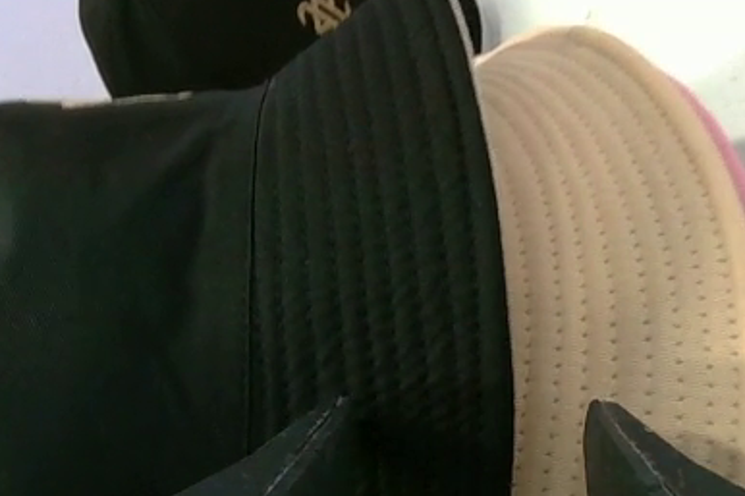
If the black hat near (116,292) were pushed sideways until it fit snugly against the tan hat near (626,238), which way would it travel in the photo, right or left? Format: JSON
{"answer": "right"}
Suppose a light puff of air blows the black hat near (116,292) slightly toward the camera's right. Do the black hat near (116,292) and the tan hat near (626,238) end up closer together or further apart? Format: JSON
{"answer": "closer together"}
